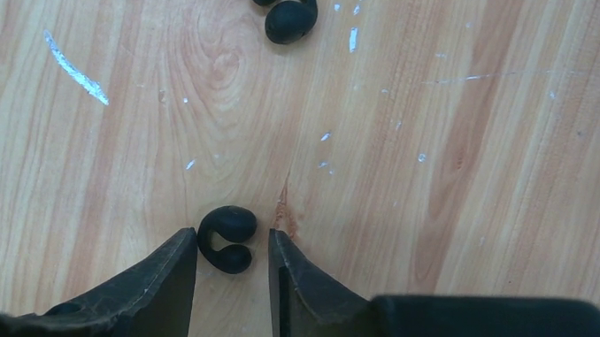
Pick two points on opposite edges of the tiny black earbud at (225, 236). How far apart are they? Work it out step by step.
Real size ≈ 2.6 cm
Opposite edges: (221, 270), (230, 206)
Size in the image = sqrt((230 - 221)^2 + (270 - 206)^2) = 65 px
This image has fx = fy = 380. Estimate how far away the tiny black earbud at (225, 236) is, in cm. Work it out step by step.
Distance = focal length * real size / size in the image = 380 * 2.6 / 65 = 15.2 cm
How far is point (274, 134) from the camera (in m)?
0.150
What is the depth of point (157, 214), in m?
0.154
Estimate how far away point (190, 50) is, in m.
0.145
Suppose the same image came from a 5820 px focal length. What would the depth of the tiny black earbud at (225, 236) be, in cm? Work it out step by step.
Distance = focal length * real size / size in the image = 5820 * 2.6 / 65 = 232.8 cm
